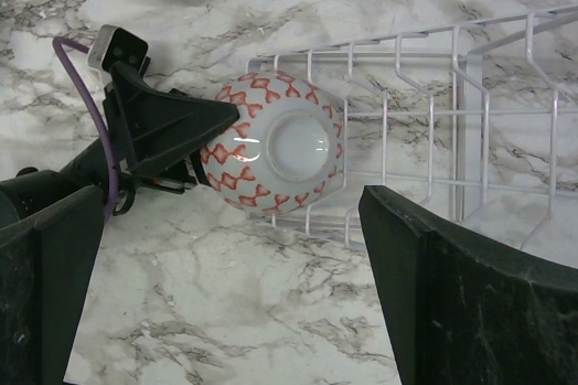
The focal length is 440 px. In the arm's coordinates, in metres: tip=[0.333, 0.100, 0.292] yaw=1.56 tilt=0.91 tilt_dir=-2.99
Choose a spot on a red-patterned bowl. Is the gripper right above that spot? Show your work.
Red-patterned bowl: at (275, 161)
Spot straight below the gripper: (279, 167)
Gap right in the picture ≈ -0.003 m
Gap up in the picture ≈ 0.004 m
Picture right, in the arm's axes = (cos(yaw), sin(yaw)) = (cos(1.56), sin(1.56)) = (0.011, 1.000)
Picture up, in the arm's axes = (-sin(yaw), cos(yaw)) = (-1.000, 0.011)
Move = gap right · picture right + gap up · picture up = -0.003 · (0.011, 1.000) + 0.004 · (-1.000, 0.011) = (-0.004, -0.003) m
Goal = tip + move = (0.333, 0.100) + (-0.004, -0.003) = (0.329, 0.097) m
Length of the move = √((-0.004)² + (-0.003)²) = 0.005 m
Lined up (within 0.02 m)? 0.005 < 0.02, so yes
